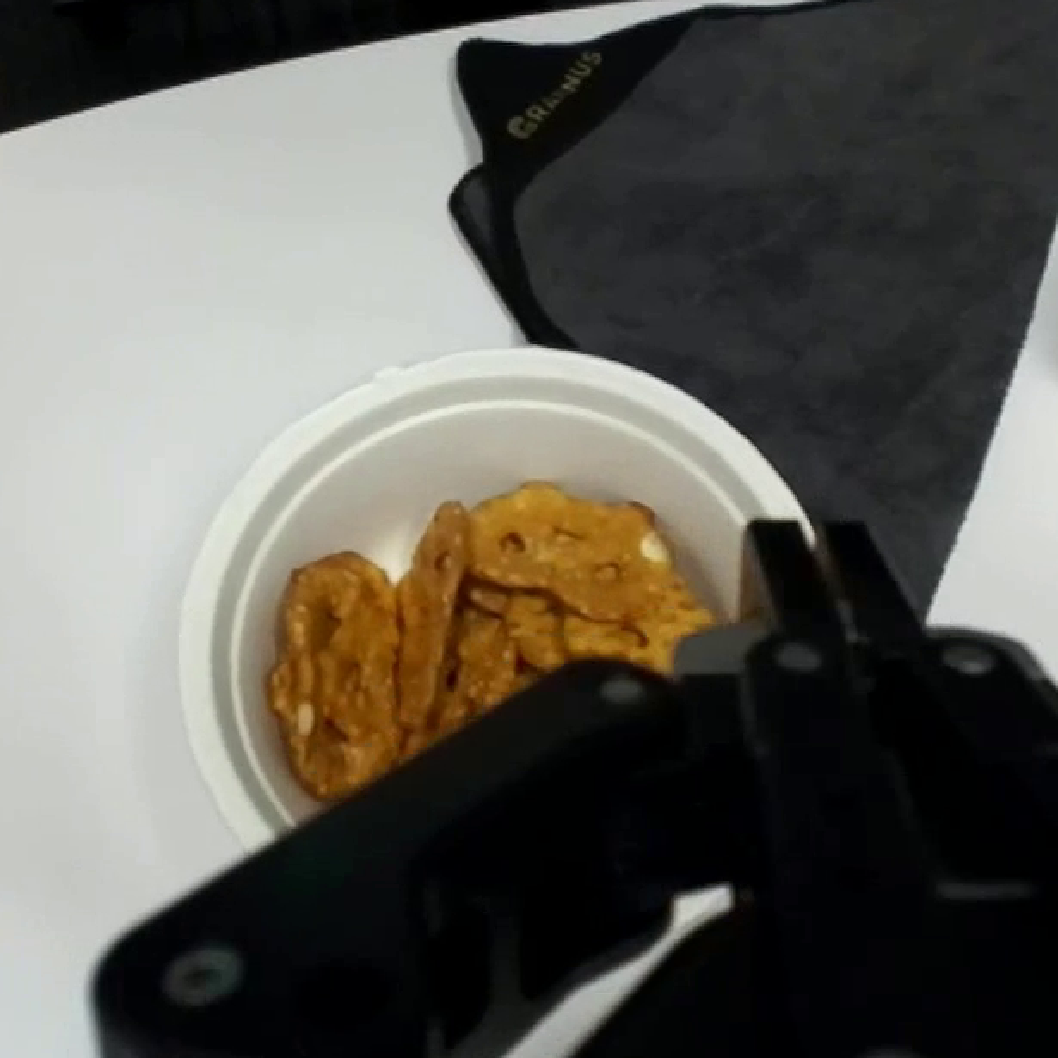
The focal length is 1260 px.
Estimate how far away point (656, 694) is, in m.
0.120
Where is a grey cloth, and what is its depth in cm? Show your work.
Position in the image: (759, 202)
Edges: (459, 87), (1043, 259)
Size in pixels = sqrt((1043 - 459)^2 + (259 - 87)^2) = 609 px
Real size: about 20.8 cm
Distance from the camera = focal length * real size / size in pixels = 1260 * 20.8 / 609 = 43.0 cm
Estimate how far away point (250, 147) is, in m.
0.439
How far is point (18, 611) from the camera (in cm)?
35.6
